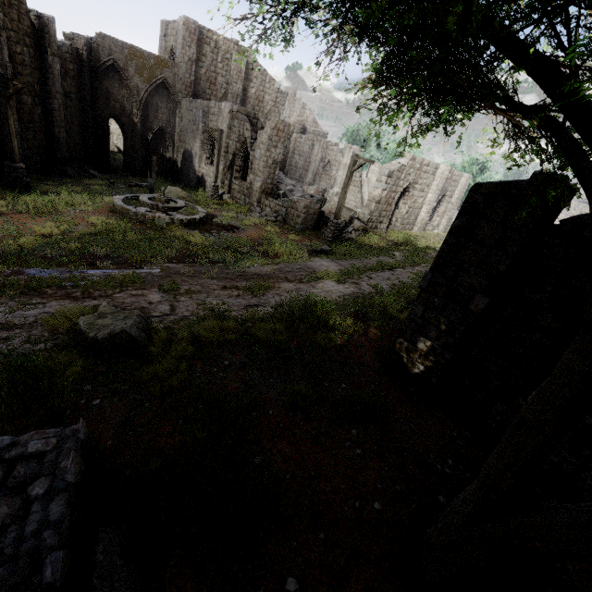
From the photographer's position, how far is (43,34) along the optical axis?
1739 centimetres

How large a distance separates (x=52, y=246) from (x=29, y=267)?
176cm

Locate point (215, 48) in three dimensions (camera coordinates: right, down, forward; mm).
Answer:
(-7531, -23289, 27859)

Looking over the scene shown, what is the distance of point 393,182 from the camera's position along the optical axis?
21828 mm

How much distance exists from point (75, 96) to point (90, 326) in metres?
25.1

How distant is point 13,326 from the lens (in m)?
5.96

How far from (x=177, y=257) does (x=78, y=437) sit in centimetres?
797

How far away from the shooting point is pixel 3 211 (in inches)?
425

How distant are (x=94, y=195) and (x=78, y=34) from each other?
55.1 ft

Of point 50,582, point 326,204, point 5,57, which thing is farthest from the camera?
point 326,204

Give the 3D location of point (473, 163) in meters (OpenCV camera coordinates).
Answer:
(20.03, -15.01, 33.47)

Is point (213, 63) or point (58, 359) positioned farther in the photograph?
point (213, 63)

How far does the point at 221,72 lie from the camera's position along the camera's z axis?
29.1 meters

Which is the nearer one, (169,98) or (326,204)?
(326,204)

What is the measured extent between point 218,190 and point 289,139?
20118mm

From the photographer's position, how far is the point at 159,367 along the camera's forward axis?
575 cm

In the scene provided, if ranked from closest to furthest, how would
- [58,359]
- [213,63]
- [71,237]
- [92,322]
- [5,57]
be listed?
[58,359] → [92,322] → [71,237] → [5,57] → [213,63]

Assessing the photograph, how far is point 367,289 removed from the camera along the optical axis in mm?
11820

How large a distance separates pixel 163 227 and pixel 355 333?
32.6 ft

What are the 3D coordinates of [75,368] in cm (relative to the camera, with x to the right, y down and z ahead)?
(-397, 131, 532)

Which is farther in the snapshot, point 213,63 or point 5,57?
point 213,63

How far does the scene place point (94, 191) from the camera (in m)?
17.0

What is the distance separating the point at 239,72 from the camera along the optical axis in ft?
97.5
